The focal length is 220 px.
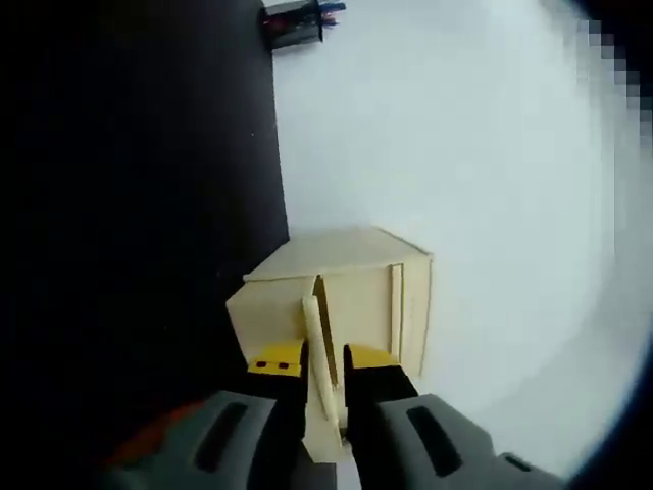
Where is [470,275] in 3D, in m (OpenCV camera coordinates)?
(0.291, 0.060, 0.375)

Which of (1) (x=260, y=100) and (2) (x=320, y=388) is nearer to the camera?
(2) (x=320, y=388)

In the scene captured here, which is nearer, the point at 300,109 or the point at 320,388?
the point at 320,388

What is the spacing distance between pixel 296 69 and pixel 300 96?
2.62 inches

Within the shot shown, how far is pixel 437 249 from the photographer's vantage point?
1.200 ft

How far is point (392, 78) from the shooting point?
0.991 feet

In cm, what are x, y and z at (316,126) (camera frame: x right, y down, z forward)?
(-2.3, -20.5, 32.8)

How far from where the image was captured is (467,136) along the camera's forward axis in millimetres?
321

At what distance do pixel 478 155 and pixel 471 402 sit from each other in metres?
0.760

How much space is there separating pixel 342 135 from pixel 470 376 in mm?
691

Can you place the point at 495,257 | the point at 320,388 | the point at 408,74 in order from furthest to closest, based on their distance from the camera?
the point at 495,257
the point at 408,74
the point at 320,388

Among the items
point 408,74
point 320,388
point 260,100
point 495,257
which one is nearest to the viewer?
point 320,388

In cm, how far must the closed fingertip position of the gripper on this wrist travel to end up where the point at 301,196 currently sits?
26.9

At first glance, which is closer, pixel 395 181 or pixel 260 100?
pixel 260 100

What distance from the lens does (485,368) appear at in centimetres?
43.5

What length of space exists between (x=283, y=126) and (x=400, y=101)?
0.217m

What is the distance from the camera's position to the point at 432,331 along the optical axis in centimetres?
40.2

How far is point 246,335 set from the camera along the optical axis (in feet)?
0.408

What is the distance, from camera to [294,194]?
35.3 centimetres

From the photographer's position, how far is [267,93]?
263 mm

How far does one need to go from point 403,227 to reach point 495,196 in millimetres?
227

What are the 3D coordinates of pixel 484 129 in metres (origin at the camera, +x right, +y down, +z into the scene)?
(0.322, -0.245, 0.315)

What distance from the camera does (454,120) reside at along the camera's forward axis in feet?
1.035

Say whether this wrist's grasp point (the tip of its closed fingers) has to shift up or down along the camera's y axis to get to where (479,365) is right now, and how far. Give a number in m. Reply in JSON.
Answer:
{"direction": "down", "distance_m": 0.289}

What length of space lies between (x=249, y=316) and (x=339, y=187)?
27.5cm

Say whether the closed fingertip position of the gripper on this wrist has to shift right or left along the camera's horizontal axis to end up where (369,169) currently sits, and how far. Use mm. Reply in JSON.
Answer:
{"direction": "right", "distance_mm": 69}

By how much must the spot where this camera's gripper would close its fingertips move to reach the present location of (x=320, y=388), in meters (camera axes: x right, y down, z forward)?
(-0.004, 0.048, 0.002)
